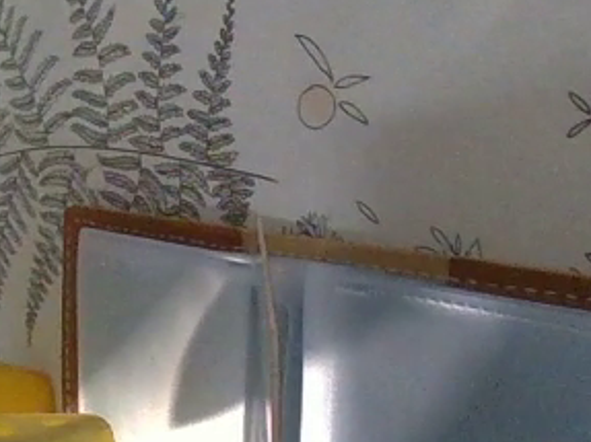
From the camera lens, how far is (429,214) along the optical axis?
0.130 metres

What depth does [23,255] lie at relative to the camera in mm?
212

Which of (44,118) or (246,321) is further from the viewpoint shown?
(44,118)

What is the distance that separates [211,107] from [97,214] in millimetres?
41

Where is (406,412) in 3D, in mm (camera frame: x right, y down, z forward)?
(17, 30, 124)

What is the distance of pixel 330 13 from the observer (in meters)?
0.142

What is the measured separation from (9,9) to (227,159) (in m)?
0.090

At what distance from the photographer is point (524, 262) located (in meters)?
0.120

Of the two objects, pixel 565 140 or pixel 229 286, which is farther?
pixel 229 286

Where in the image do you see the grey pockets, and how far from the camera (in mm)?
(509, 432), 113 mm

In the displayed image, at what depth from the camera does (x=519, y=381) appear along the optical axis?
0.112 meters

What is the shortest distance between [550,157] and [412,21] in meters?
0.032

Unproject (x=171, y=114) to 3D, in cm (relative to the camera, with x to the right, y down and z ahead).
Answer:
(-2.6, -2.2, 17.0)

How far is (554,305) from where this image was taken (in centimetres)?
11.4

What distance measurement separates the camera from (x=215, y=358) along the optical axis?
0.152m

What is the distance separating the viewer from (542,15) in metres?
0.117

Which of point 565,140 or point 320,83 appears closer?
point 565,140

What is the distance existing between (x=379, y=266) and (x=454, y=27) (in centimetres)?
4.0
